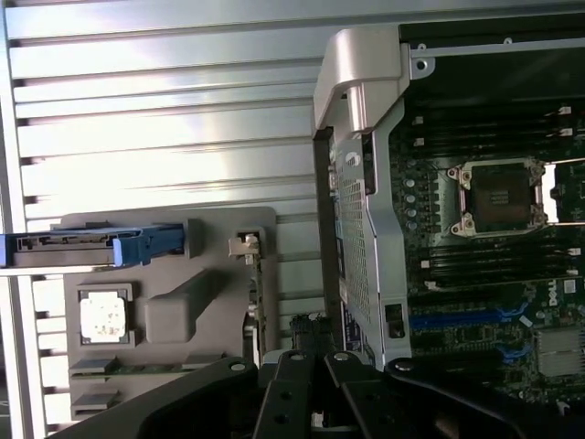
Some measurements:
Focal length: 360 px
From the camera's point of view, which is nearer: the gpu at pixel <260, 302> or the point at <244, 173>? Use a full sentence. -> Of the gpu at pixel <260, 302> and the point at <244, 173>, the one in front from the camera's view is the gpu at pixel <260, 302>.
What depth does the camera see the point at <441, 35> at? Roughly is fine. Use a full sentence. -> The z-distance from the camera to the point at <441, 35> is 20cm.
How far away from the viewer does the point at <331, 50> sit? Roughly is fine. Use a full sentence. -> The point at <331, 50> is at a depth of 21cm.
